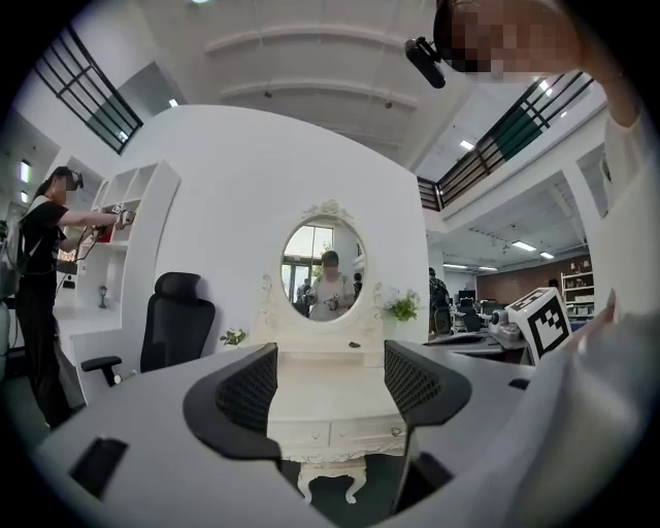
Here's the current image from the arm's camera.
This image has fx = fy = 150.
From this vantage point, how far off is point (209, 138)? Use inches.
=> Its depth is about 39.7 in.
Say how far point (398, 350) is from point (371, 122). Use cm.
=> Somewhere around 541.5 cm.
